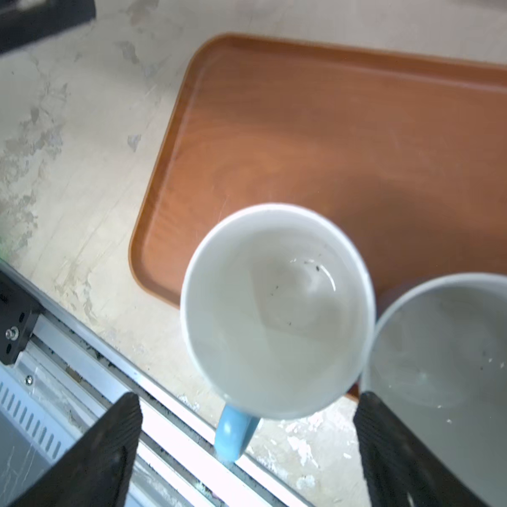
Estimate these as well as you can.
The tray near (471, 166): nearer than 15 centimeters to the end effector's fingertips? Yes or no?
No
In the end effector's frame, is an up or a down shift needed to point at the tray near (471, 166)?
Up
